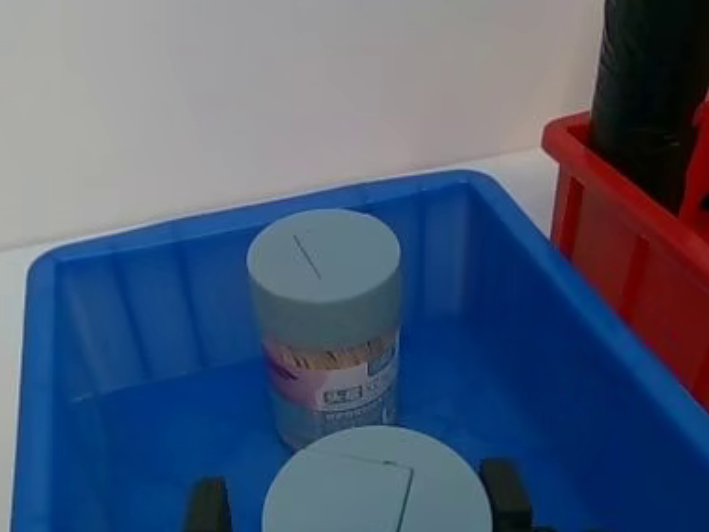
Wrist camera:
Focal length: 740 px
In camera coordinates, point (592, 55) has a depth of 0.427 m.
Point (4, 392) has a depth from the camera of 0.304 m.
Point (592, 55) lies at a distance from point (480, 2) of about 0.085 m.
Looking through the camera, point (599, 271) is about 0.320 m away.
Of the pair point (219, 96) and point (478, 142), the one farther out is point (478, 142).
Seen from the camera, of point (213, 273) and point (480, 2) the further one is point (480, 2).
